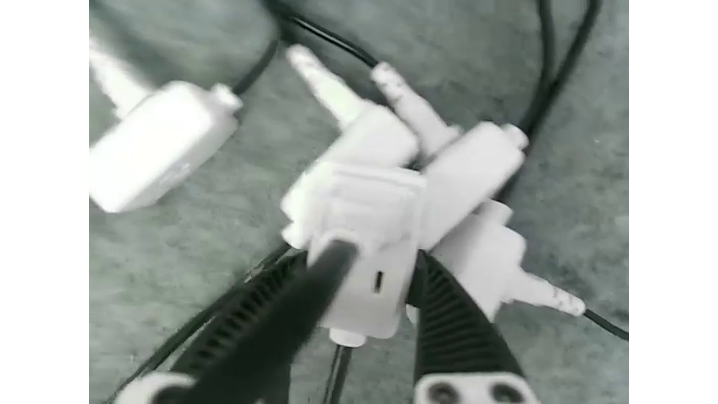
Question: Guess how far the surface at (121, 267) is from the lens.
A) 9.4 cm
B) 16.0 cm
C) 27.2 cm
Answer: B

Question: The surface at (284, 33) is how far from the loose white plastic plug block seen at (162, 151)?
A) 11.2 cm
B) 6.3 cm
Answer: B

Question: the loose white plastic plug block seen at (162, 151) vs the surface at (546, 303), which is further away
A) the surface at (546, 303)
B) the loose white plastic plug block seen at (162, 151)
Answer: A

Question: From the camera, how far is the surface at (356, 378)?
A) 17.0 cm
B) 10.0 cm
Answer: A

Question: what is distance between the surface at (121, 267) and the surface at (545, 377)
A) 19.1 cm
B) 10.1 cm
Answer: A

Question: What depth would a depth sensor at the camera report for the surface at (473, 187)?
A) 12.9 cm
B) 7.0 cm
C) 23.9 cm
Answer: A

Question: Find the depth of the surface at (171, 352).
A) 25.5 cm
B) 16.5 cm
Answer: B

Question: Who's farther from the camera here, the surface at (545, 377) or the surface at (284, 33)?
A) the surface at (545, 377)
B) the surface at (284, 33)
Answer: A

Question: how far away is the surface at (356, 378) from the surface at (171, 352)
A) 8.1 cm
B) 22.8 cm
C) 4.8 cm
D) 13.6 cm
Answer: A

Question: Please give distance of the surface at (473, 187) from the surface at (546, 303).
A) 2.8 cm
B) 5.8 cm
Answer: B

